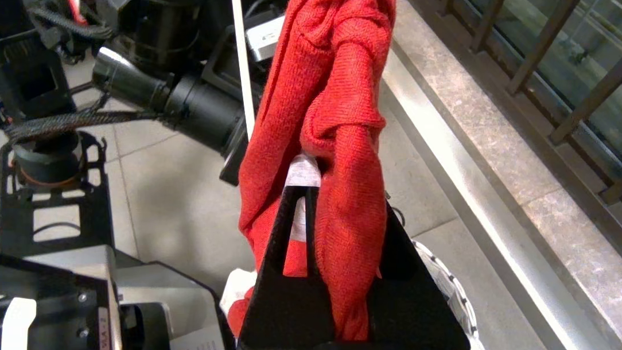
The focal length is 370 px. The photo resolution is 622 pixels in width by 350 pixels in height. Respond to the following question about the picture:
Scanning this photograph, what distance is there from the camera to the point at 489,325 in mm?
879

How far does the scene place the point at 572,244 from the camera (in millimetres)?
674

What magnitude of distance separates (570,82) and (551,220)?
0.265 metres

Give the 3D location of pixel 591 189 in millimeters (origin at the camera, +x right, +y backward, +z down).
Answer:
(495, -662, 25)

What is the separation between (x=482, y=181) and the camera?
2.848 feet

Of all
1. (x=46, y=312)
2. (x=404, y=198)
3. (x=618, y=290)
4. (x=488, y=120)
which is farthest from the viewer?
(x=404, y=198)

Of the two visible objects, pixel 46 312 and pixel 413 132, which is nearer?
pixel 46 312

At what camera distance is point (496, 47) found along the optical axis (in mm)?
828

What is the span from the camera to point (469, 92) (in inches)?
33.09

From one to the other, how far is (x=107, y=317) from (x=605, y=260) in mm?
773

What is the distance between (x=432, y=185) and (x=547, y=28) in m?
0.514

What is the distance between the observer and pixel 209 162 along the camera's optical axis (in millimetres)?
1169

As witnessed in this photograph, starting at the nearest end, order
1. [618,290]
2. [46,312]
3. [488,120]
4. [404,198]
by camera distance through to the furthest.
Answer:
[46,312] → [618,290] → [488,120] → [404,198]

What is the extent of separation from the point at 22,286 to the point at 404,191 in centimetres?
92.7

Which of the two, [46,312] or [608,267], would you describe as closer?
[46,312]

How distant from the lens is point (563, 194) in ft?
2.349

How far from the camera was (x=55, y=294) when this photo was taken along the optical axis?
0.288 metres

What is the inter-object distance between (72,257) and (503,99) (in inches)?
33.15

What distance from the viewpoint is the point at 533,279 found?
0.816 metres

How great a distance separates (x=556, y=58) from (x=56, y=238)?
0.939 metres

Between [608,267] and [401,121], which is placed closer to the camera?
[608,267]

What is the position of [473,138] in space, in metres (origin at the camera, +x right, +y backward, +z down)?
(0.342, -0.790, -0.077)

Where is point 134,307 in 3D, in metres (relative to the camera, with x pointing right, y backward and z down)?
(-0.356, -0.731, 0.267)
